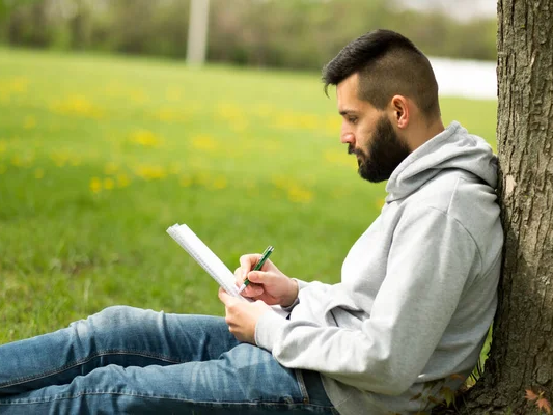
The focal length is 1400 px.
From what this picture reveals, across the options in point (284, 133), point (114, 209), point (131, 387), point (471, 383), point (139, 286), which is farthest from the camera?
point (284, 133)

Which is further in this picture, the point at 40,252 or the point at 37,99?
the point at 37,99

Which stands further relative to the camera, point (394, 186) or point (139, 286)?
point (139, 286)

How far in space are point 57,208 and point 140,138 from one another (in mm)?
6957

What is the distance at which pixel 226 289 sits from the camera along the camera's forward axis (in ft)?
15.2

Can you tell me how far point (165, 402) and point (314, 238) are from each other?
669cm

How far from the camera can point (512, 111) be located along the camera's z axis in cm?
433

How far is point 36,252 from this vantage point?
8.54 metres

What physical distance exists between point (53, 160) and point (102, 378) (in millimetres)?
9698

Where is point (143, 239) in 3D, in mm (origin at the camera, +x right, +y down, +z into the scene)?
(-920, 219, 9687)

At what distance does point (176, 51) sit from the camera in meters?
75.1

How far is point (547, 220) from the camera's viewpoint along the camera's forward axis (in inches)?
165

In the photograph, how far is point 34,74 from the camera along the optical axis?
29.7 meters

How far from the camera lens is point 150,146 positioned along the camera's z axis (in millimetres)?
16875

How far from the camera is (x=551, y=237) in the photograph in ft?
13.7

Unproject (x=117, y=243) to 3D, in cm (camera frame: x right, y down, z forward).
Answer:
(-107, 24, 941)

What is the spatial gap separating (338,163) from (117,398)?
1366 cm

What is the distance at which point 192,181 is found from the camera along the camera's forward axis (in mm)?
13438

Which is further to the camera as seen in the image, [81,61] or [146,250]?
[81,61]

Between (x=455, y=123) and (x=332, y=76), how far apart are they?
0.44 m

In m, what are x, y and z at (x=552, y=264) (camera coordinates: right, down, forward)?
(0.82, 0.17, 4.16)

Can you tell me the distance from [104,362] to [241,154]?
42.4 ft

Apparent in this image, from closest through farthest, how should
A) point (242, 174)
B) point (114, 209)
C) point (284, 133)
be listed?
point (114, 209) → point (242, 174) → point (284, 133)
